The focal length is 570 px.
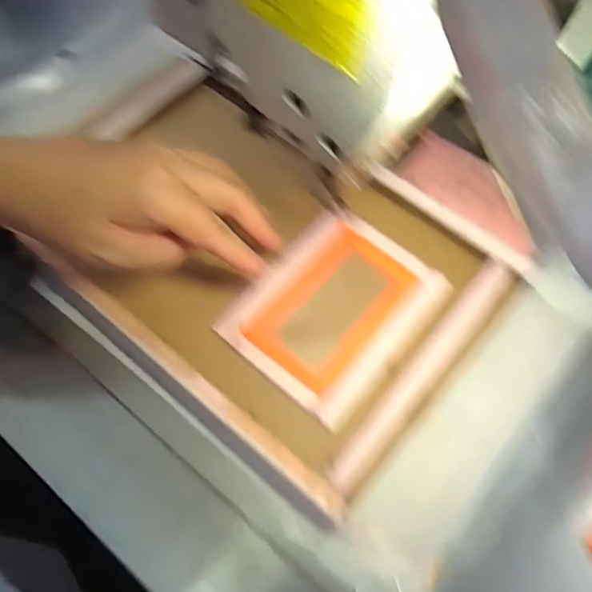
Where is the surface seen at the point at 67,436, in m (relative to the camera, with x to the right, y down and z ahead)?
(-0.127, 0.078, 0.318)

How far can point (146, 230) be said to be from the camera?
0.297 meters

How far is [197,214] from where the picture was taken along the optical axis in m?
0.301

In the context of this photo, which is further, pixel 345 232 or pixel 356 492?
pixel 345 232

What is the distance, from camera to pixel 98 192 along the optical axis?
0.902ft

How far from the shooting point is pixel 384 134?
241mm

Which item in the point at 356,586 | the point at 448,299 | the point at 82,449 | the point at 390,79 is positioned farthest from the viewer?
the point at 448,299

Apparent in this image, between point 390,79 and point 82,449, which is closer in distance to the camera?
point 390,79

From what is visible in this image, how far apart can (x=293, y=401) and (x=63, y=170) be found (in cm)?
17.1

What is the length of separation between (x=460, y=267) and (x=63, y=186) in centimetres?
24.2

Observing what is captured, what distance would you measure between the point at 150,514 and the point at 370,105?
0.233 metres

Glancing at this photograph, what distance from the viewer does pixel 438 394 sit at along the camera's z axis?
0.329m

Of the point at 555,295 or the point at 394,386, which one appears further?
the point at 555,295

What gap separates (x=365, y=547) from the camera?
293 millimetres

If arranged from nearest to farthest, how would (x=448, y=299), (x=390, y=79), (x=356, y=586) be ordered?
1. (x=390, y=79)
2. (x=356, y=586)
3. (x=448, y=299)

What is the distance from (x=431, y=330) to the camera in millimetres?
343

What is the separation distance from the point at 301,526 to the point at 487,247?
20.6 cm

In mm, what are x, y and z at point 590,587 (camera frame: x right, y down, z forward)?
(149, 148, 290)

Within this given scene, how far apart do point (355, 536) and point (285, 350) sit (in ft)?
0.359

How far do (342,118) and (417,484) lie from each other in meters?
0.196

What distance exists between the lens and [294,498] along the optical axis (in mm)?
299

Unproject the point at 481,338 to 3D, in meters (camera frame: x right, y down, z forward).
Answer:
(0.111, 0.025, 0.343)

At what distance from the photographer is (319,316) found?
352mm
